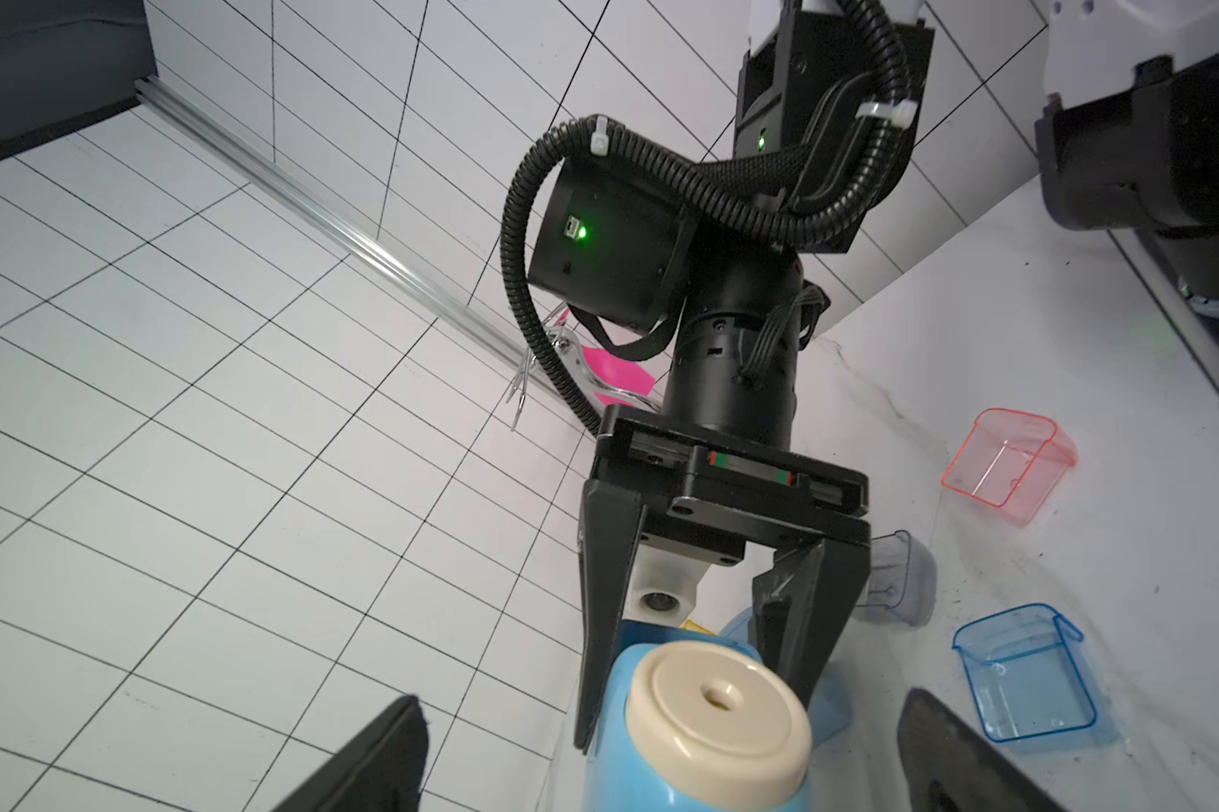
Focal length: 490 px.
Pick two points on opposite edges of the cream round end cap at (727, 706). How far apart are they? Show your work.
True span ≈ 3.6 cm
Opposite edges: (684, 794), (751, 659)
Span in the image = √((751 − 684)² + (794 − 659)²) = 151 px
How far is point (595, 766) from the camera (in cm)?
11.5
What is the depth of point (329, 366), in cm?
70.2
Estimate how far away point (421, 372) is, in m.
0.779
